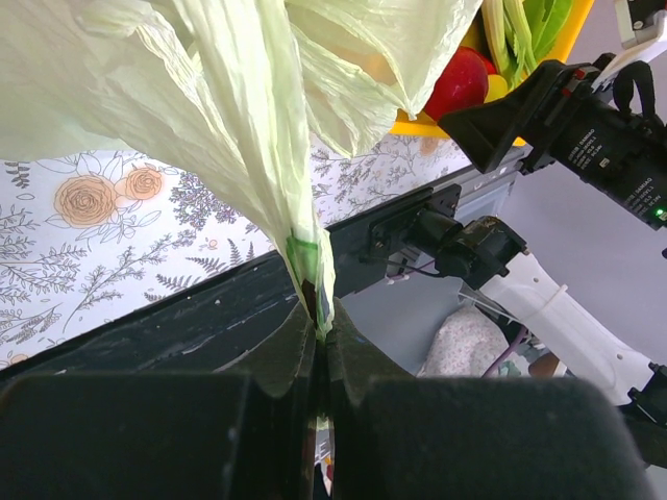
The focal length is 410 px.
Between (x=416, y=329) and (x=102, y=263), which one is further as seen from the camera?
(x=416, y=329)

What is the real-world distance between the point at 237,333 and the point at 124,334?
0.423 ft

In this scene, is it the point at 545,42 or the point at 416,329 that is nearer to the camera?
the point at 545,42

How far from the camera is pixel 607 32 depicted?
1.867ft

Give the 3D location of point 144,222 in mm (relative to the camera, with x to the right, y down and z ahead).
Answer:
(-144, -25, 324)

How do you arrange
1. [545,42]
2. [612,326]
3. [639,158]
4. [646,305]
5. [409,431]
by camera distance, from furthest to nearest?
[612,326], [646,305], [545,42], [639,158], [409,431]

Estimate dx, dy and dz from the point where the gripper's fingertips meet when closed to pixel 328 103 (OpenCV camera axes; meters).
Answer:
(0.003, -0.110, 0.100)

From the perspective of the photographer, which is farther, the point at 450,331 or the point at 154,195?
the point at 450,331

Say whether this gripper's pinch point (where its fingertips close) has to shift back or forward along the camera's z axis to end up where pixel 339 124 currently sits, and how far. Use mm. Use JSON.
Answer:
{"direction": "forward", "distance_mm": 108}

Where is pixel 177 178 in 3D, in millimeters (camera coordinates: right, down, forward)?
(-117, -60, 324)

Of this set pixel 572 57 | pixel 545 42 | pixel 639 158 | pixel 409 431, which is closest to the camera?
pixel 409 431

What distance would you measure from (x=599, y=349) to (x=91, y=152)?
53.4cm

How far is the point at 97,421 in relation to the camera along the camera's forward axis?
0.101ft

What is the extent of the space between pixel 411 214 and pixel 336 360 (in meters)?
0.506

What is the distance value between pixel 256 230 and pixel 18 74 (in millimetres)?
231

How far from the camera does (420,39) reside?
0.738ft

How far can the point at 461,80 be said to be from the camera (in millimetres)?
400

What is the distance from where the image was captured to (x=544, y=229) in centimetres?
76.4

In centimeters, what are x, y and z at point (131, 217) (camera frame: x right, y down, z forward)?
(-15.0, -2.8, 31.5)

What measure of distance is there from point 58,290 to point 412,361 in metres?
0.758

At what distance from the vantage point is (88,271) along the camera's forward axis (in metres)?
0.313

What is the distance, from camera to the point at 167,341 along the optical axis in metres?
0.403

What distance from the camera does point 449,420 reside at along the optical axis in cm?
3.1

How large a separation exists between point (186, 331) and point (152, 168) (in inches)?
7.04

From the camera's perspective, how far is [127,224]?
0.315 metres

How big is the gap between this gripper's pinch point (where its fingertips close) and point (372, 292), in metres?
0.490

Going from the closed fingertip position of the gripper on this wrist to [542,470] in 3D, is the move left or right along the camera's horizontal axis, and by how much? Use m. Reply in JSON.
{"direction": "right", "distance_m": 0.017}
